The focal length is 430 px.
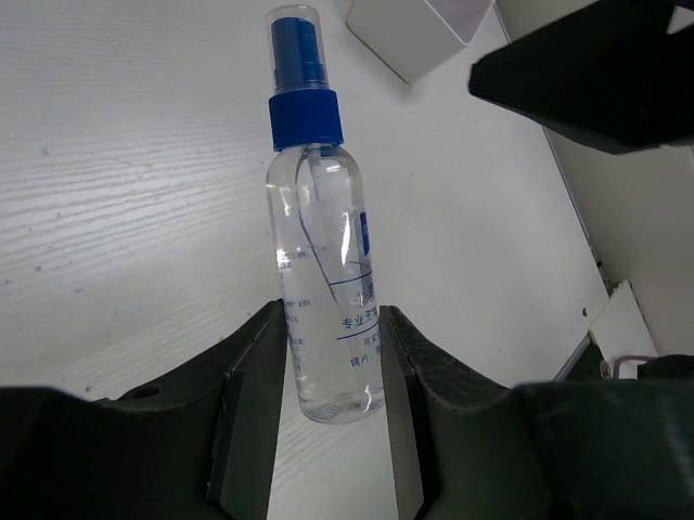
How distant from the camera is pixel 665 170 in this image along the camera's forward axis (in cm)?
59.9

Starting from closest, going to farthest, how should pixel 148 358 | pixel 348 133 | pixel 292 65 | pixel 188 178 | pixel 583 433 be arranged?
pixel 583 433
pixel 292 65
pixel 148 358
pixel 188 178
pixel 348 133

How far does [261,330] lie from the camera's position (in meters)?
0.112

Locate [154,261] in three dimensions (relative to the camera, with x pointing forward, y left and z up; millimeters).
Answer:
(236, 109, 2)

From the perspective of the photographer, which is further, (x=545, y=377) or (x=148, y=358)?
(x=545, y=377)

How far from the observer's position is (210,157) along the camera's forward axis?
0.272 m

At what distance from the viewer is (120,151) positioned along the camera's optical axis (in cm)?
23.7

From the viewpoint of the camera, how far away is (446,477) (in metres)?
0.059

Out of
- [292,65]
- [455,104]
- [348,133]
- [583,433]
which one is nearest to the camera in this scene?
[583,433]

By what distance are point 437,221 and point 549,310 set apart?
0.675ft

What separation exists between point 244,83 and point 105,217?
0.460 feet

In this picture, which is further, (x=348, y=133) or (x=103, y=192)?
(x=348, y=133)

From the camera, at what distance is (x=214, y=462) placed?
0.224 feet

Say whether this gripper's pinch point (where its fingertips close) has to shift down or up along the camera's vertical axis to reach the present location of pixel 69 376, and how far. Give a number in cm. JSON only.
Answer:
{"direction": "down", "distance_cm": 3.6}

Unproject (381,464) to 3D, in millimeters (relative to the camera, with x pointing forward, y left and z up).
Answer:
(300, -22, -141)

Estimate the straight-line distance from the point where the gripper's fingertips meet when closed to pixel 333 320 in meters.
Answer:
0.020

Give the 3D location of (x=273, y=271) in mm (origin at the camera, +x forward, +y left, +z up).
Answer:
(282, 51, -3)

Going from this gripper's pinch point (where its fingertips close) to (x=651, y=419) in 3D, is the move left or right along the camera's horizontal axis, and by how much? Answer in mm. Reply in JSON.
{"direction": "right", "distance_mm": 29}

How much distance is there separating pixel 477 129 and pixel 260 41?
281mm

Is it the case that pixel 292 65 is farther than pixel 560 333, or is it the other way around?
pixel 560 333

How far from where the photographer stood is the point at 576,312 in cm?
54.8

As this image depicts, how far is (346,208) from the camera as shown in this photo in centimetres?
12.7

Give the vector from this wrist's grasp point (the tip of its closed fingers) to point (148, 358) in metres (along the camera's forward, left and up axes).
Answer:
(0.073, 0.101, -0.032)

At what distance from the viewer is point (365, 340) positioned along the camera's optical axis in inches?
5.28

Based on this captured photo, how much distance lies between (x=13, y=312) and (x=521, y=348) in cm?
42.5

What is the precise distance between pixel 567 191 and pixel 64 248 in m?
0.664

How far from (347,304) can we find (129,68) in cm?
22.1
